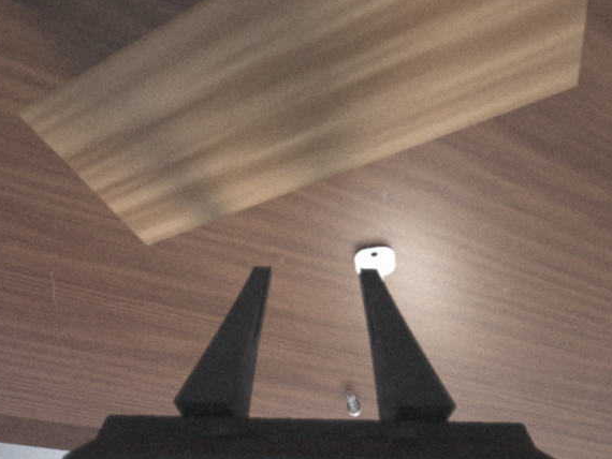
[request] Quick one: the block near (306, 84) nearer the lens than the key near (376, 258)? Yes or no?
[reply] Yes.
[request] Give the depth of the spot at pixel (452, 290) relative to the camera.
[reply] Roughly 151 mm.
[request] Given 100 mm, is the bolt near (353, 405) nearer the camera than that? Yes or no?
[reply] No.
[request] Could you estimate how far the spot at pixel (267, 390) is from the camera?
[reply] Roughly 229 mm.
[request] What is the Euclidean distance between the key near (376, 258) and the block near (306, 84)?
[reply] Roughly 91 mm.
